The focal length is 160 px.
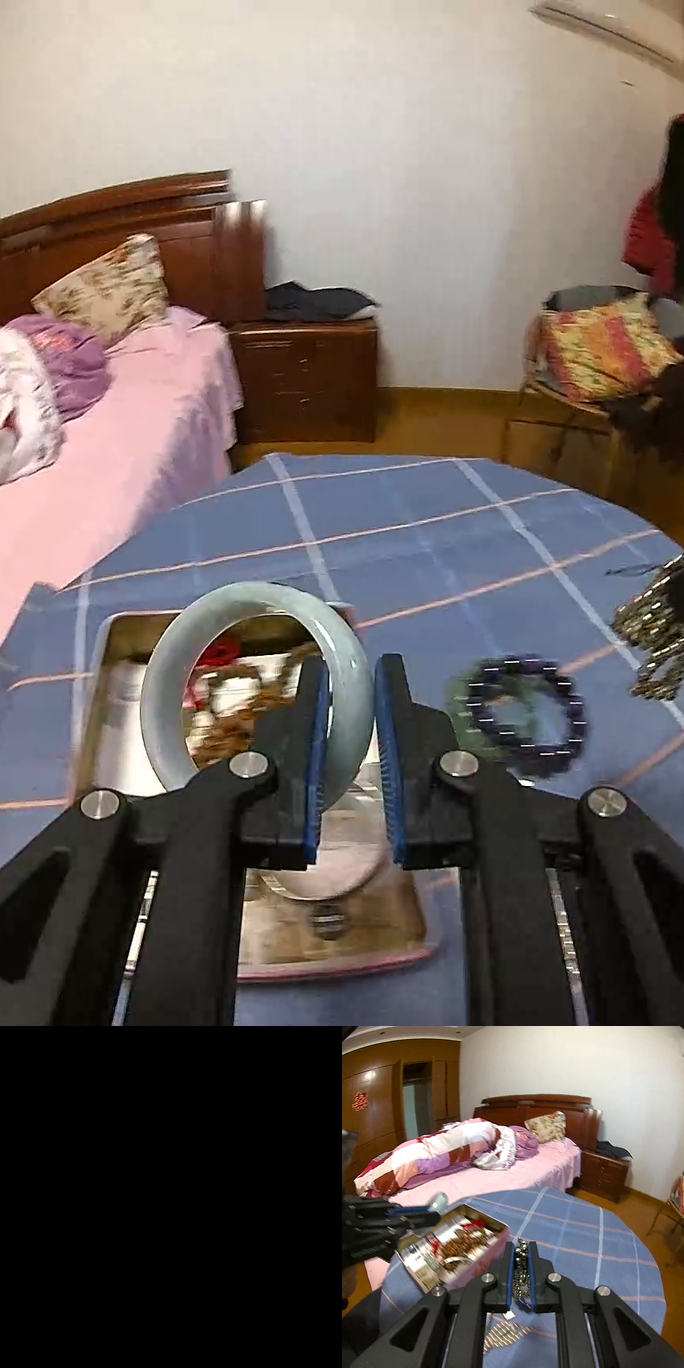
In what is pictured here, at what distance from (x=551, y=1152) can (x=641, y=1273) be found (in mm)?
1364

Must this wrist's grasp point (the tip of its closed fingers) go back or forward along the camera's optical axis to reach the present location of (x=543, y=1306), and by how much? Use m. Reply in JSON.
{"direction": "back", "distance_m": 0.063}

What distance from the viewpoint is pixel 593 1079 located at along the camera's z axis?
137.0 centimetres

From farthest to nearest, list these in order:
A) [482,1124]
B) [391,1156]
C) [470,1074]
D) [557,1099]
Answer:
[470,1074], [557,1099], [482,1124], [391,1156]

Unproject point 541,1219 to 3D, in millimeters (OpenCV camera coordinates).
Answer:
(69, 56, 390)

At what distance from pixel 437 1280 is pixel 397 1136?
9.390ft

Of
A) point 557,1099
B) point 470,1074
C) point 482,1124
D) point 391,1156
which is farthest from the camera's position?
point 470,1074

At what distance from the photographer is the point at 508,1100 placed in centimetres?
209.7

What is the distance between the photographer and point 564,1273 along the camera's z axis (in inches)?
10.29

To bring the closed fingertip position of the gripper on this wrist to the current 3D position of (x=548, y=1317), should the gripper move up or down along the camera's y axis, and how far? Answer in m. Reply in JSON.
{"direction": "down", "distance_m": 0.138}

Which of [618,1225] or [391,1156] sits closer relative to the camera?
[618,1225]

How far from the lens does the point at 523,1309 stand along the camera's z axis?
0.206 meters

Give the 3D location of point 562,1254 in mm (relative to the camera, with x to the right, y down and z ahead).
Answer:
(99, 114, 300)

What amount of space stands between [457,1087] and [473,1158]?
265.4 cm

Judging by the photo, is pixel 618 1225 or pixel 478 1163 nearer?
pixel 618 1225

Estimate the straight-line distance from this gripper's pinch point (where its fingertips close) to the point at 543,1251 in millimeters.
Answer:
203

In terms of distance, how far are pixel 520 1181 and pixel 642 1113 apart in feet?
5.524

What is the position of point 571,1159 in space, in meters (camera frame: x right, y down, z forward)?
(0.537, -0.353, 1.392)

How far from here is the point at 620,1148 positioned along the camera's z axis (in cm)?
148.1

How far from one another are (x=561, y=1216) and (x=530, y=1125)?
5.414 feet

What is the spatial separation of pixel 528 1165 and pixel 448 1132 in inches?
24.34

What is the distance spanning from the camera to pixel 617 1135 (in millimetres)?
1528

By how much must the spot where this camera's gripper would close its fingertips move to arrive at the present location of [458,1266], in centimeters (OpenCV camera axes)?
(-10.8, 8.6, 14.4)

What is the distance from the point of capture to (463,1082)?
2.566 m

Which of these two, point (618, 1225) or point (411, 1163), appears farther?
point (411, 1163)

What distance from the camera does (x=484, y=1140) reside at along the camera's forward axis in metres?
1.093

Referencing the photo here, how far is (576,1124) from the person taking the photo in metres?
1.592
